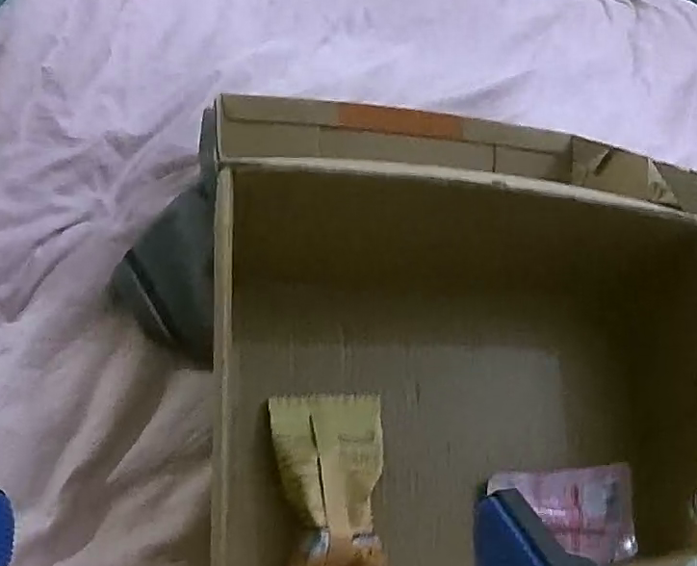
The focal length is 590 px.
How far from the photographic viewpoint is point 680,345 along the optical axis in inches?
12.87

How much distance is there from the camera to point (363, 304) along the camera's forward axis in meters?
0.34

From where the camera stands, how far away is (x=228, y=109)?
40.1cm

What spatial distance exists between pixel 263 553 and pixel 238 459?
1.95 inches

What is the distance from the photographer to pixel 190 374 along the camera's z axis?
32.6 centimetres

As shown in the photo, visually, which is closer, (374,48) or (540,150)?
(540,150)

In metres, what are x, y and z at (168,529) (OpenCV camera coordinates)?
(-0.084, 0.119, 0.258)

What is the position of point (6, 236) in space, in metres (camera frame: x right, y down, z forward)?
(-0.228, -0.035, 0.352)

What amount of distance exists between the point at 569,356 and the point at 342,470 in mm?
171

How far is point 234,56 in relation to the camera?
57.6cm

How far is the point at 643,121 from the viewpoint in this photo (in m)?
0.74

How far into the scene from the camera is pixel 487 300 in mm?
361

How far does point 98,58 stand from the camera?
18.12 inches

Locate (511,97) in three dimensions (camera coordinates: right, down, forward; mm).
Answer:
(202, -223, 678)

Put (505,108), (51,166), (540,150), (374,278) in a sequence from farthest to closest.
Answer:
(505,108) → (540,150) → (51,166) → (374,278)

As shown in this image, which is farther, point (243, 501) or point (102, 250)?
point (102, 250)

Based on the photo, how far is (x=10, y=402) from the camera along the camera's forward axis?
280 millimetres

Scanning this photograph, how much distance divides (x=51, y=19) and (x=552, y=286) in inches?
17.20

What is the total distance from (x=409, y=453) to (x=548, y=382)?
10.3cm

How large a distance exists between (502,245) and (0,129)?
0.34 meters

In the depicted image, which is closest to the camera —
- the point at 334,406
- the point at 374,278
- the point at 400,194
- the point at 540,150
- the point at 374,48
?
the point at 400,194

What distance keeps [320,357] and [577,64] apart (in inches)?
29.33

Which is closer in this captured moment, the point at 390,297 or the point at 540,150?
the point at 390,297
